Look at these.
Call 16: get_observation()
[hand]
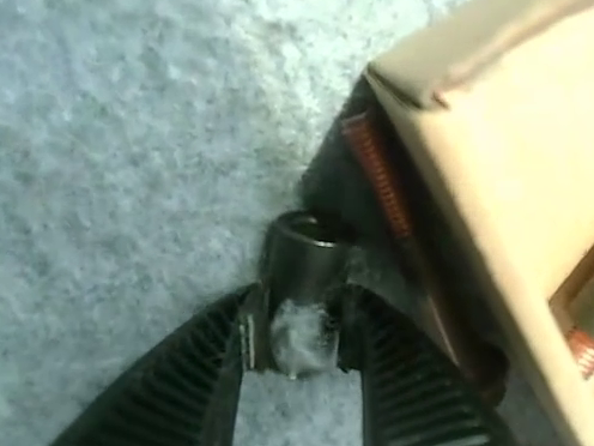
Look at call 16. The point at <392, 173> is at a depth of 10.9 cm.
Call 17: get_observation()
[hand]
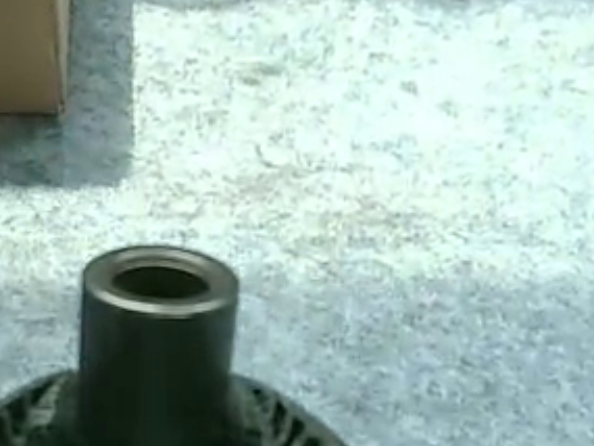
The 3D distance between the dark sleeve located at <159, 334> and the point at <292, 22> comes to 18.5 cm.
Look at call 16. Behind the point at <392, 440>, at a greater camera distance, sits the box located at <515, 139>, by 2.9 cm.
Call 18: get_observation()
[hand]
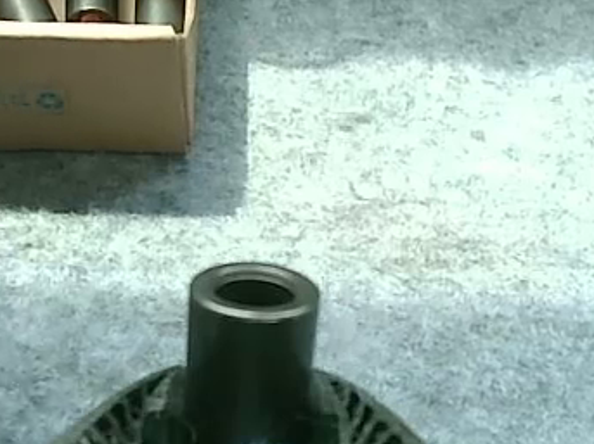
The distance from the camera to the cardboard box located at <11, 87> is 21.9 cm.
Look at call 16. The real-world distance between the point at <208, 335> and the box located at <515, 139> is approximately 7.5 cm.
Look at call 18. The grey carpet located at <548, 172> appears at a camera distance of 25.3 cm.
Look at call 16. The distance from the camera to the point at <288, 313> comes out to 11.4 cm.
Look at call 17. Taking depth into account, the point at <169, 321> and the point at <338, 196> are 14.7 cm apart.
